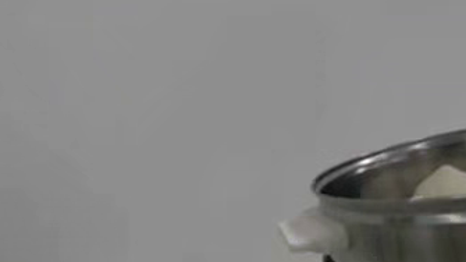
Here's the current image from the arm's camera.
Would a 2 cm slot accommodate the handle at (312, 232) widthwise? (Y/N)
N
